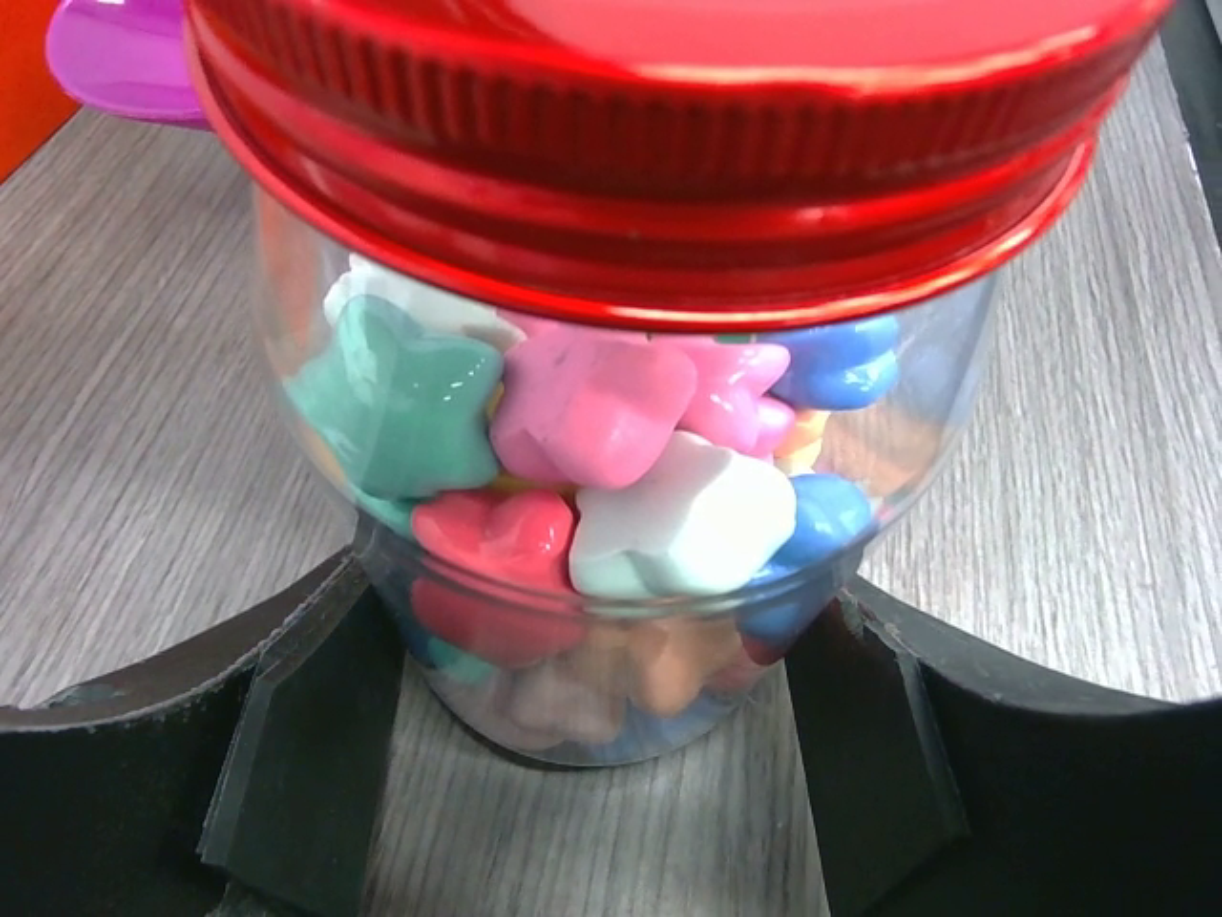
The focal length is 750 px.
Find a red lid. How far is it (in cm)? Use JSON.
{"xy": [642, 163], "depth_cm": 4.7}
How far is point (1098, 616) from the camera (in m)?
0.159
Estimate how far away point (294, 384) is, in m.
0.080
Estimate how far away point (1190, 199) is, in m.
0.233
